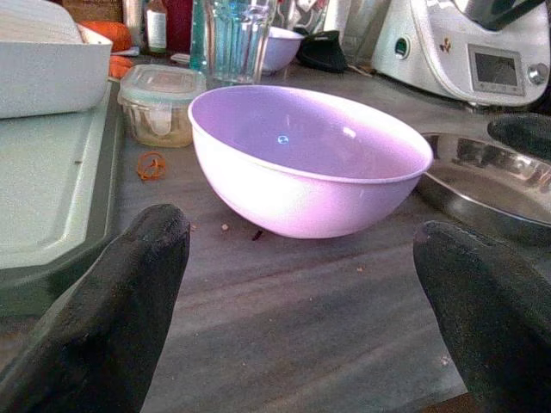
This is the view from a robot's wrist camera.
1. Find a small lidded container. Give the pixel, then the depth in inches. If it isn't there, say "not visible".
163,102, 10.0 in
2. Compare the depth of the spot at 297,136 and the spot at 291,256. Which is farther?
The spot at 297,136
